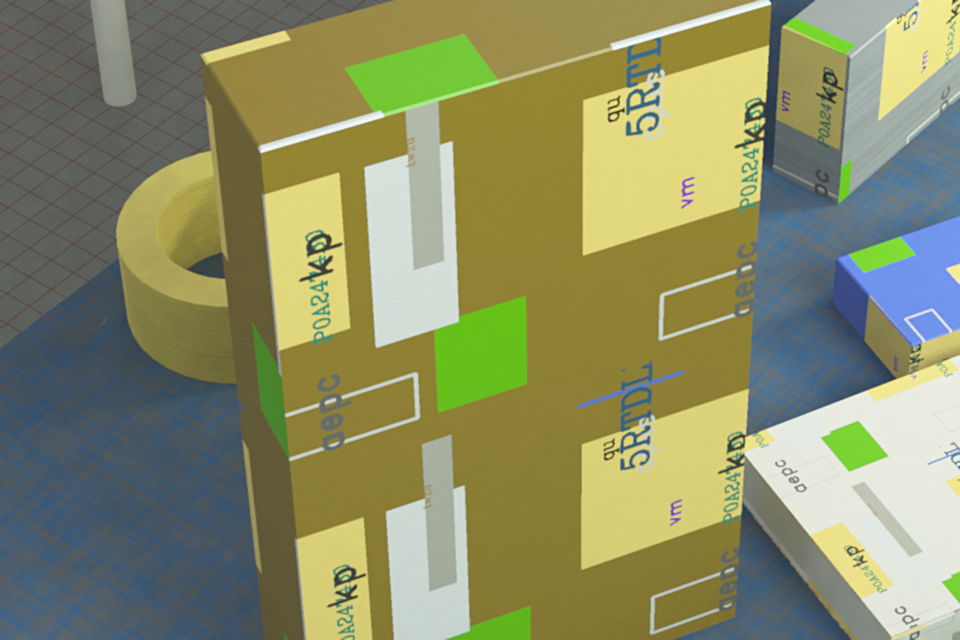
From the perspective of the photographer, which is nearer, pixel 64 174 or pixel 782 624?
pixel 782 624

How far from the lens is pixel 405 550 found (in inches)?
42.97

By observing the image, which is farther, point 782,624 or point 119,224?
point 119,224

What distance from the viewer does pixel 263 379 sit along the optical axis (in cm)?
103.5

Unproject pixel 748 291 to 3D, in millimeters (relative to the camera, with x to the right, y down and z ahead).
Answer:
(101, -11, 1080)

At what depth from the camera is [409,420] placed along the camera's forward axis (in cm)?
104.7

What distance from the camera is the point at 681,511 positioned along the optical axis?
3.761 feet

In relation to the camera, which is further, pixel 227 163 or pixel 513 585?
pixel 513 585

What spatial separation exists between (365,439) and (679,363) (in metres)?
0.129

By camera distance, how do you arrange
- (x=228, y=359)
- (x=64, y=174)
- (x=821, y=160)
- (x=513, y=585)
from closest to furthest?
(x=513, y=585) < (x=228, y=359) < (x=821, y=160) < (x=64, y=174)

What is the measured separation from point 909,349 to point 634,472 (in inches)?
8.65

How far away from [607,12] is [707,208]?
0.093 m

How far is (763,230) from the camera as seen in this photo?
4.555ft

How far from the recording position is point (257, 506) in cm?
111.3

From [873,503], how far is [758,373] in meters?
0.121

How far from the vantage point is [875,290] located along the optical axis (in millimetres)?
1312

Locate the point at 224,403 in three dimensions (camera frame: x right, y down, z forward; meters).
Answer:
(-0.116, 0.038, 1.308)

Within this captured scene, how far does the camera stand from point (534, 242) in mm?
1016

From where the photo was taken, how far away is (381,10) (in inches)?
39.01

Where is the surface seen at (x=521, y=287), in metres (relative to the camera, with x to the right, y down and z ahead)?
(0.015, -0.012, 1.027)

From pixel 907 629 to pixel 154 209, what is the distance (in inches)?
16.06

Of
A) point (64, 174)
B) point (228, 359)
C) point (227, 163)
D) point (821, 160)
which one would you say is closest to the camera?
point (227, 163)

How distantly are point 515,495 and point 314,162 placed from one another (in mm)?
203
